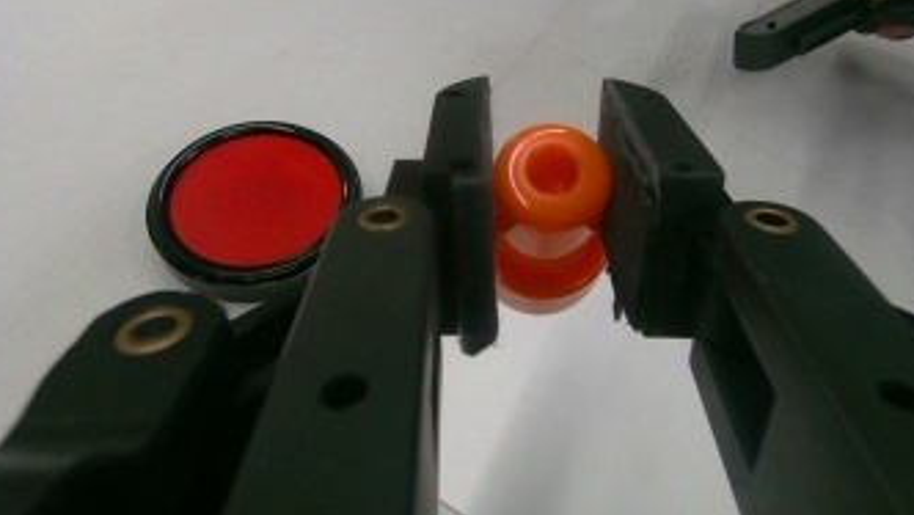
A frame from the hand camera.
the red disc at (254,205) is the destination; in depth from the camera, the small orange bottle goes farther
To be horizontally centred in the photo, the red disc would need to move right.
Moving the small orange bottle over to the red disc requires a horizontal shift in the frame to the left.
